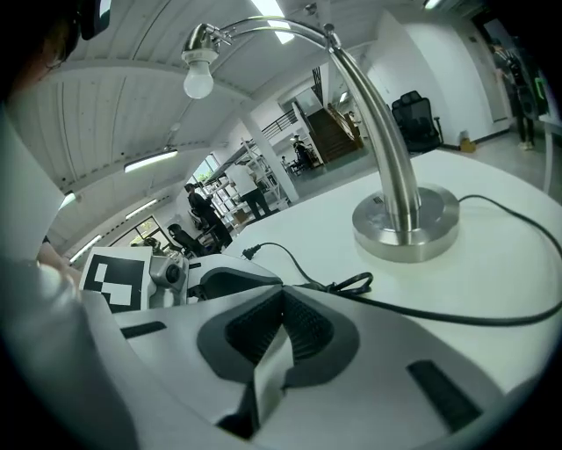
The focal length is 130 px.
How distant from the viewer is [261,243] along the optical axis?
1.200 feet

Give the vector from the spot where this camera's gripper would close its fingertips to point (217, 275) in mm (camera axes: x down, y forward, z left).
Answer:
(9, 34, 69)

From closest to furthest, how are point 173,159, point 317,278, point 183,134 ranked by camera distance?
point 317,278 → point 183,134 → point 173,159

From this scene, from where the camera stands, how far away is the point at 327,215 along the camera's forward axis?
0.295 meters

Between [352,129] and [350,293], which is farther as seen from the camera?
[352,129]

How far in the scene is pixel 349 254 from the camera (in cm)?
17.1

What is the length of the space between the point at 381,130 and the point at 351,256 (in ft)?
0.517

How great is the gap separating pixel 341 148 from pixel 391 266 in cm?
526.3

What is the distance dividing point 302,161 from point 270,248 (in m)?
4.935

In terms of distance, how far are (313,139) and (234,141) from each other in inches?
108.64

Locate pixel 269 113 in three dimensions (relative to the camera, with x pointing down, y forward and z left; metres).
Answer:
(-3.849, 3.930, 0.450)

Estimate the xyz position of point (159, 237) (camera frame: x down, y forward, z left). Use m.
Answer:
(0.602, 4.115, 4.813)

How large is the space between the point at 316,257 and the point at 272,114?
5402 mm

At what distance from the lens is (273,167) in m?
3.372

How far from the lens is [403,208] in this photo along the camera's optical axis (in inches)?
5.06

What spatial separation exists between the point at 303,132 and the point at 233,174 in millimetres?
3437

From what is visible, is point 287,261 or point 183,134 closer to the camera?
point 287,261

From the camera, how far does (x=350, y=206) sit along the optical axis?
0.901 feet

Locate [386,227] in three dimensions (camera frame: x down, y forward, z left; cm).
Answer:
(0.6, 13.8, -12.9)

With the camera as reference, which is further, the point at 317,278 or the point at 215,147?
the point at 215,147

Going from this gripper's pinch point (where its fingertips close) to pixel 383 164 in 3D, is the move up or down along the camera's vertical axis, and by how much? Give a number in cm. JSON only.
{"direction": "up", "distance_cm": 12.2}

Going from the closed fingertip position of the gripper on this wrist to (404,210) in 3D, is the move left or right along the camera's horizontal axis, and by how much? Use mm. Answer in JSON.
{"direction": "right", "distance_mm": 157}

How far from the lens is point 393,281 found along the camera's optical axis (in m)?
0.105

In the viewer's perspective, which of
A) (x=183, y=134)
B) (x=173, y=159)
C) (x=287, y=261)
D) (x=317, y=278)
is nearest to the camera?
(x=317, y=278)

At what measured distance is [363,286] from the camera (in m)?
0.114

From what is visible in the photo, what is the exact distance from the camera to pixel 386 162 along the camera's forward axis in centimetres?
12.2

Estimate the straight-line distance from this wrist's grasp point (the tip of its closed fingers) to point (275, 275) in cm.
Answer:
4.9
